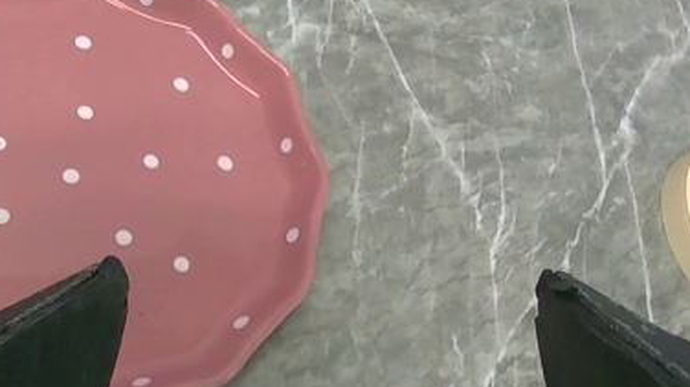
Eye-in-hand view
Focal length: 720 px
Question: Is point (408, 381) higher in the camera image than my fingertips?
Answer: no

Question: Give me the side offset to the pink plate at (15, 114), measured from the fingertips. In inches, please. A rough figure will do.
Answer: 5 left

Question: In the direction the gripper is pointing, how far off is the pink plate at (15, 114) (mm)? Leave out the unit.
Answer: 120

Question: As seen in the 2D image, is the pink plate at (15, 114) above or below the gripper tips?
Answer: above

